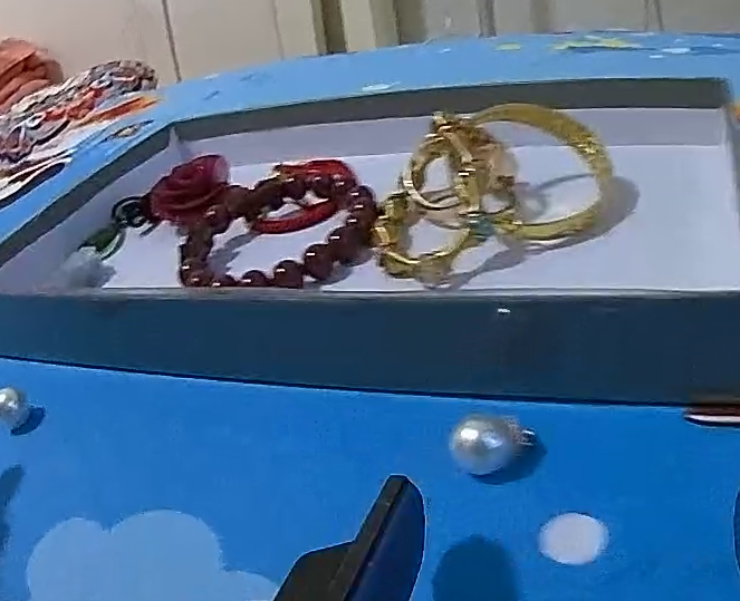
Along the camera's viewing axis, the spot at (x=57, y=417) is 21.1 centimetres out.
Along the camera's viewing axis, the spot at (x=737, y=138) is 20.7 centimetres out.
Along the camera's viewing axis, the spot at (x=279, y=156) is 35.4 centimetres out.
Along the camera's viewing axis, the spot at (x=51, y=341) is 23.2 centimetres out.
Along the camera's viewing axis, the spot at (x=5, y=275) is 27.5 centimetres out.
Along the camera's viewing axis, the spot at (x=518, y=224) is 21.7 centimetres out.
